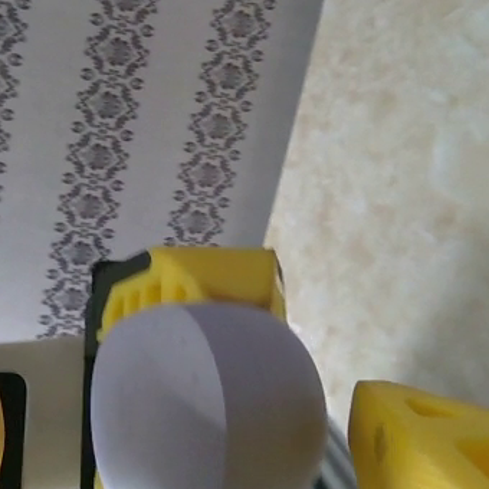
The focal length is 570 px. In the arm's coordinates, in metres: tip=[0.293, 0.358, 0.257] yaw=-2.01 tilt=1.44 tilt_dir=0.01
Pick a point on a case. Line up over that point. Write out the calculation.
Case: pixel (209, 427)
Spot straight below the gripper: (176, 409)
Gap right in the image ≈ 0.007 m
Gap up in the image ≈ -0.005 m
Image right, in the arm's axes = (cos(yaw), sin(yaw)) = (cos(-2.01), sin(-2.01)) = (-0.425, -0.905)
Image up, in the arm's axes = (-sin(yaw), cos(yaw)) = (0.905, -0.425)
Move = gap right · image right + gap up · image up = 0.007 · (-0.425, -0.905) + (-0.005) · (0.905, -0.425) = (-0.007, -0.004) m
Goal = tip + move = (0.293, 0.358) + (-0.007, -0.004) = (0.286, 0.354) m
Length of the move = √((-0.007)² + (-0.004)²) = 0.008 m
Lined up already (within 0.02 m)? 0.008 < 0.02, so yes
